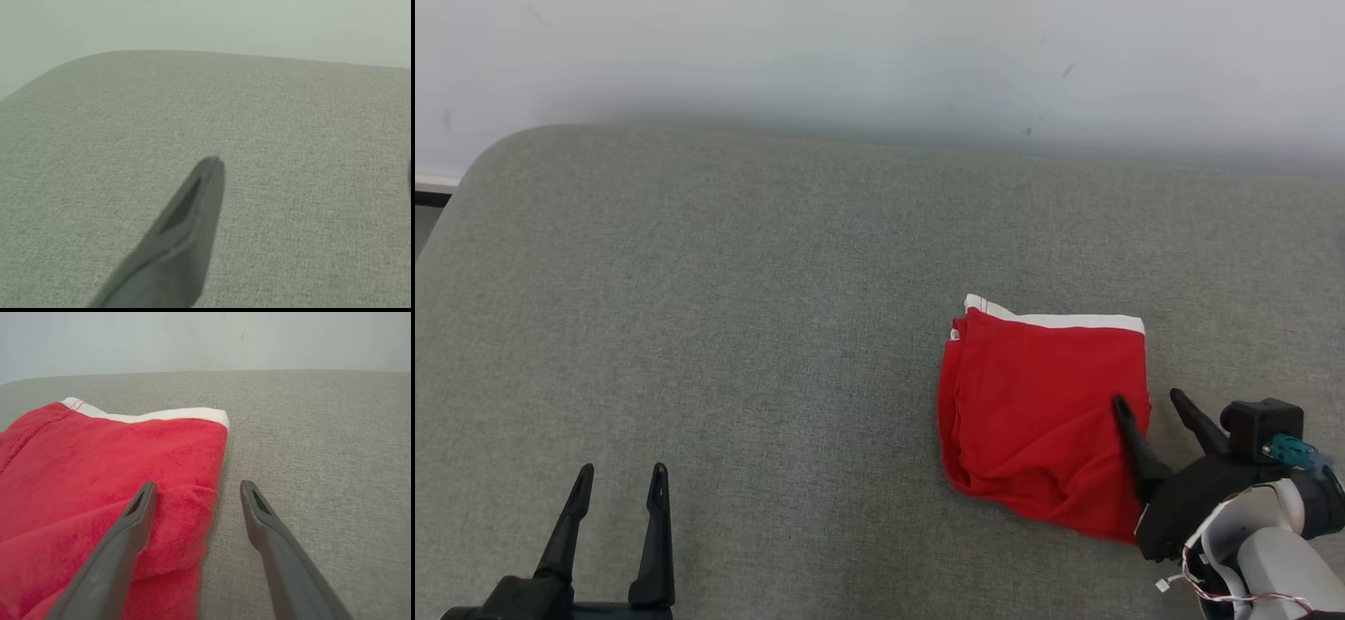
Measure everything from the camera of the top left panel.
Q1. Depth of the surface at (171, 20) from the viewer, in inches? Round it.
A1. 26

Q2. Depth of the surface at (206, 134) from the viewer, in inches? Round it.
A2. 14

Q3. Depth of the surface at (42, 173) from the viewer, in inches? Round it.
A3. 13

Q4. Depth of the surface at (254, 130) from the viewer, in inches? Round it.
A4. 13

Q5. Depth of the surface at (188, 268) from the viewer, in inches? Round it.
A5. 3

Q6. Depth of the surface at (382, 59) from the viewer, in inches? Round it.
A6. 24

